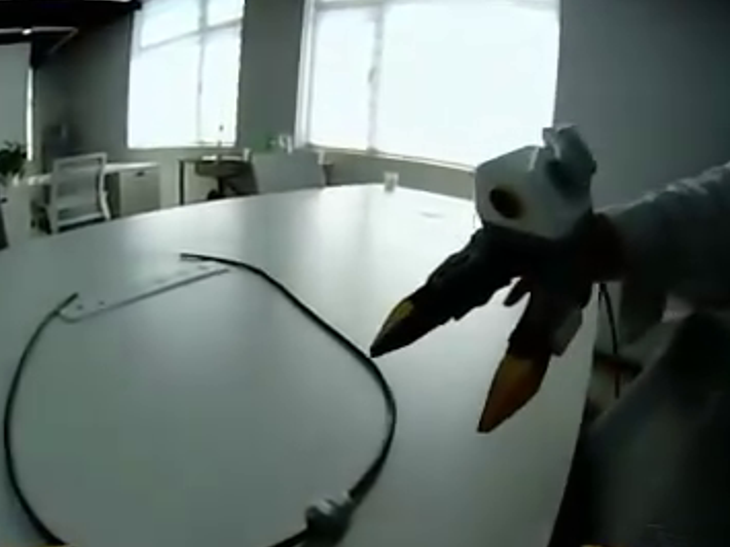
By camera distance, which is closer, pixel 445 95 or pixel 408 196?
pixel 408 196

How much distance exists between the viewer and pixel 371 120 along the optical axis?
280.2cm

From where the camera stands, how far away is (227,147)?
11.788 feet

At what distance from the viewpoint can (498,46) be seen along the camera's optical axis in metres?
2.223

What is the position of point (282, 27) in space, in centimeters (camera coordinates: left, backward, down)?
(57.5, -298.2, -195.7)

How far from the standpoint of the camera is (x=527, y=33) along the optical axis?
6.914ft

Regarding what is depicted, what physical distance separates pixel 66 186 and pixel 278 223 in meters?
2.871

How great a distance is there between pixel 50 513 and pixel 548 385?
487 millimetres

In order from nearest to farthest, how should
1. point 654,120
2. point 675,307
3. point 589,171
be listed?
point 589,171 < point 675,307 < point 654,120

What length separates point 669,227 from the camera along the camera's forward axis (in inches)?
10.66

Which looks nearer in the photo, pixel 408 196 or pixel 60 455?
pixel 60 455

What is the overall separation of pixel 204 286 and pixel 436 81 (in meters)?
2.336

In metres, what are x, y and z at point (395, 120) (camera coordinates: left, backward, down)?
(-0.211, -2.713, -1.003)

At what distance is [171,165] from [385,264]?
392.9cm

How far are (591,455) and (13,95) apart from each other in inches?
302.90

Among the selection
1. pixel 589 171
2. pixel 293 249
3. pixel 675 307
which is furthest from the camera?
pixel 293 249

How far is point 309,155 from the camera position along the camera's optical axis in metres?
2.046

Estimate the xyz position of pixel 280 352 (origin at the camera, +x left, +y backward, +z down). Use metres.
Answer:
(0.090, -0.453, 0.084)

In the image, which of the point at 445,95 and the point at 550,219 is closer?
the point at 550,219

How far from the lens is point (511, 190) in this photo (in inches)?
10.50

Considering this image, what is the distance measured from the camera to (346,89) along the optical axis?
2.856 m

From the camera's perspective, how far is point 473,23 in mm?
2270

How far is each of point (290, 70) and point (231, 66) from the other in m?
0.785
